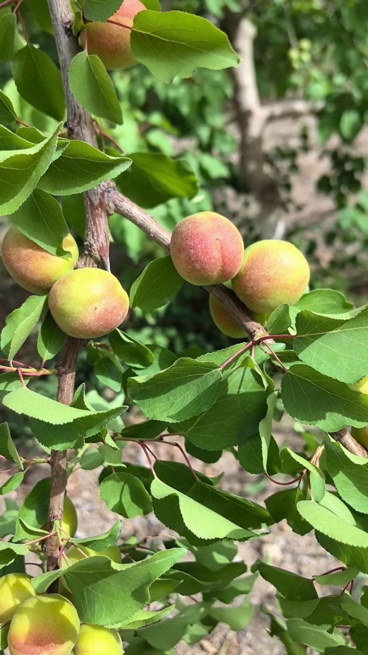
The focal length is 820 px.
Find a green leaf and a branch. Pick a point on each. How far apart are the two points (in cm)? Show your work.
Green leaf: pixel (116, 586), depth ≈ 41.3 cm
Branch: pixel (164, 243), depth ≈ 47.7 cm
Gap in the image plane ≈ 18.0 cm
Depth gap = 47.7 - 41.3 = 6.4 cm
Total distance = √(gap in the image plane² + depth gap²) = √(18.0² + 6.4²) = 19.1 cm
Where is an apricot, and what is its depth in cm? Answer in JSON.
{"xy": [88, 303], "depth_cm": 44.2}
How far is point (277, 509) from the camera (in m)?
0.494
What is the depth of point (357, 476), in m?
0.438
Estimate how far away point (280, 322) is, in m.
0.433
